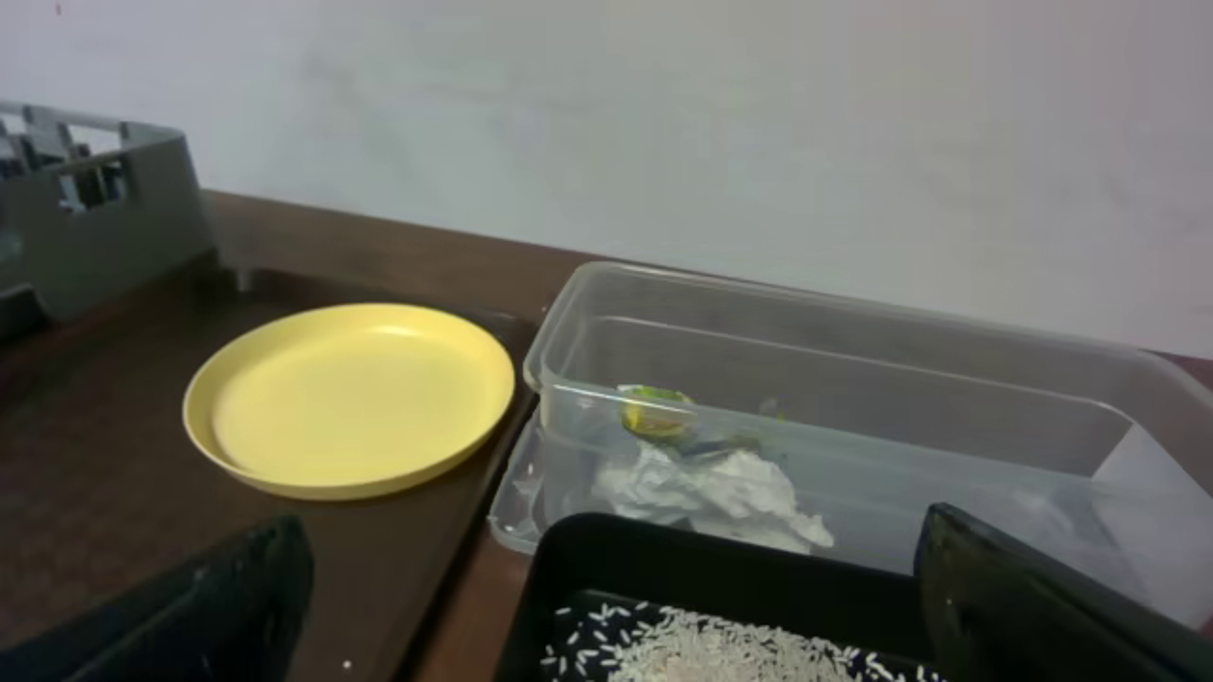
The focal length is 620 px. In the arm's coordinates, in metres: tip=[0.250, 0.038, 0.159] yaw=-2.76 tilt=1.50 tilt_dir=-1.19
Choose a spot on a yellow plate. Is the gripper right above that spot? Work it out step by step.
Yellow plate: pixel (351, 396)
Where the gripper would land: below the picture
Gap right in the picture: about -0.147 m
Gap up in the picture: about 0.251 m
Picture right, in the arm's axes = (cos(yaw), sin(yaw)) = (cos(-2.76), sin(-2.76)) = (-0.928, -0.372)
Picture up, in the arm's axes = (-sin(yaw), cos(yaw)) = (0.372, -0.928)
Move = gap right * picture right + gap up * picture up = -0.147 * (-0.928, -0.372) + 0.251 * (0.372, -0.928) = (0.230, -0.178) m
Goal = tip + move = (0.250, 0.038) + (0.230, -0.178) = (0.480, -0.140) m
Distance to move = sqrt(0.230^2 + (-0.178)^2) = 0.291 m
Lined up (within 0.02 m)? 0.291 >= 0.02, so no
